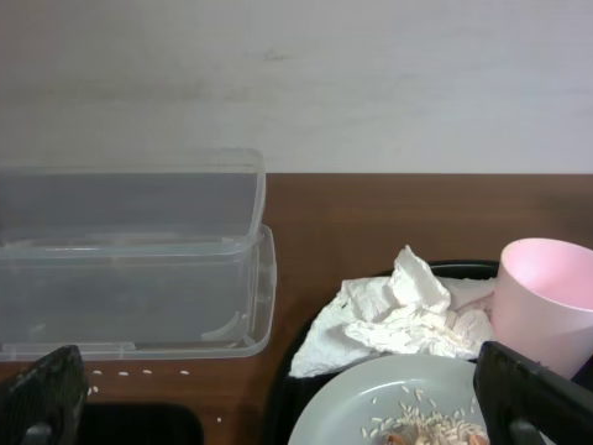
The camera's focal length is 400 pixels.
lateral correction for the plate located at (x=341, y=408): right
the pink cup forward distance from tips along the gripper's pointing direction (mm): 168
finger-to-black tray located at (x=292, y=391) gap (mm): 198
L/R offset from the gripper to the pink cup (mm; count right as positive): 207
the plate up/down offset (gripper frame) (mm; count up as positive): -150
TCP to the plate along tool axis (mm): 110
